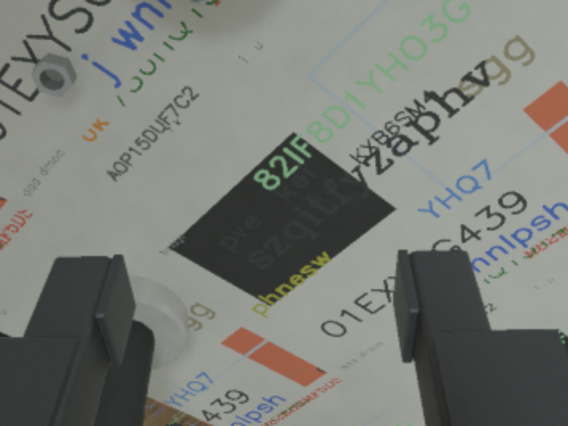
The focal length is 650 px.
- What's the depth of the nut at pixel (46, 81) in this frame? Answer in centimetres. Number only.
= 35.1
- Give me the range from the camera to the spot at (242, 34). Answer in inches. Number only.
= 13.4
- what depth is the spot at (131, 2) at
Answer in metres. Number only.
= 0.328
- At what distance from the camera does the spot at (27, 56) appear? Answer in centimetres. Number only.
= 34.7
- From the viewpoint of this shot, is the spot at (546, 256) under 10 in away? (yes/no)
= No.
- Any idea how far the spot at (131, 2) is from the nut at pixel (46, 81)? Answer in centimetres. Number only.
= 6.7
